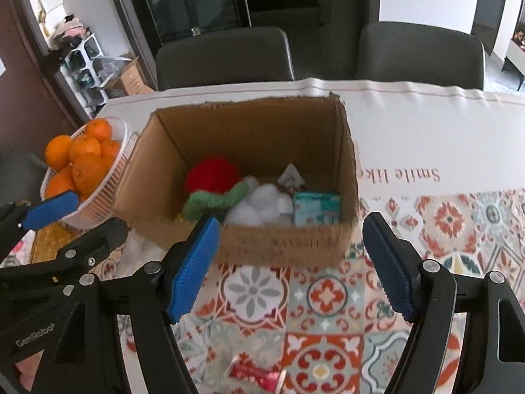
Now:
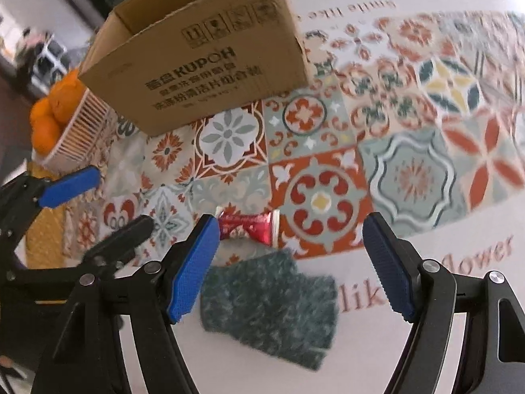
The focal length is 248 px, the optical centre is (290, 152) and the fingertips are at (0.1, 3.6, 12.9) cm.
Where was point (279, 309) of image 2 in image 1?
out of view
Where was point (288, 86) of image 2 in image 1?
[319, 262]
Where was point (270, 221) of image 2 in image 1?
[278, 378]
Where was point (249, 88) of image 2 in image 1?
[282, 251]
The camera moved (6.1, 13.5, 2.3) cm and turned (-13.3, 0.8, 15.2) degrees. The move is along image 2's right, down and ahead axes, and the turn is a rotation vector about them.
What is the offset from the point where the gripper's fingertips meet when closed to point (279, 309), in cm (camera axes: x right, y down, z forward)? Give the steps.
Same point in image 1: out of view, so can't triangulate
Estimated depth ≈ 16.8 cm
Right of the camera ≈ -0.8 cm
Down from the camera ≈ 12.5 cm
From the fingertips = (right, down, depth) − fingertips = (-0.8, 12.5, 16.8) − (0.1, 3.6, 12.9) = (-0.9, 8.9, 3.9) cm
Between the fingers? no
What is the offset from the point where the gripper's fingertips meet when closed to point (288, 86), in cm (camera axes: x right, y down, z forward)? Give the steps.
Same point in image 1: (319, 262)
Lens distortion: too large to triangulate
Estimated depth ≈ 27.9 cm
Right of the camera = (x − centre x) × depth ÷ focal length = (288 − 290) × 27.9 ÷ 248 = -0.2 cm
Down from the camera = (y − centre y) × depth ÷ focal length = (86 − 152) × 27.9 ÷ 248 = -7.4 cm
From the fingertips = (right, down, depth) − fingertips = (-0.2, -7.4, 27.9) − (0.1, 3.6, 12.9) = (-0.3, -11.0, 15.0) cm
Between the fingers? no
